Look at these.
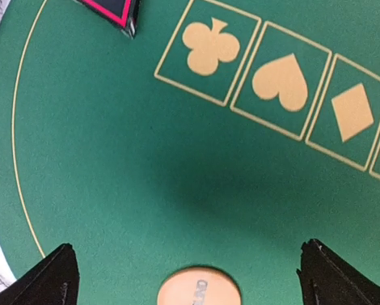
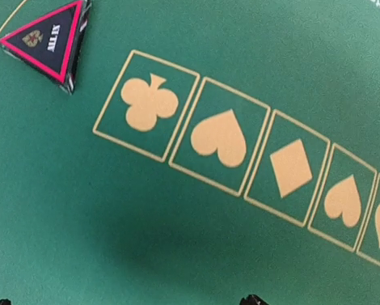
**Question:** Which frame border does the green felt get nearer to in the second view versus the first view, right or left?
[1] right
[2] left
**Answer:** 2

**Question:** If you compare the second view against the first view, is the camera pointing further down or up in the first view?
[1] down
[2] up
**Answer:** 1

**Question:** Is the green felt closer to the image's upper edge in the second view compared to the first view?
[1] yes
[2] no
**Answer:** 2

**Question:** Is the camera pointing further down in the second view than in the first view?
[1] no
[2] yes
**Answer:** 1

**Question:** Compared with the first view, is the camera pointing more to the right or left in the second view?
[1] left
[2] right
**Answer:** 2

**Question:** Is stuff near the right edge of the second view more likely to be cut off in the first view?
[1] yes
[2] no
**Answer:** 1

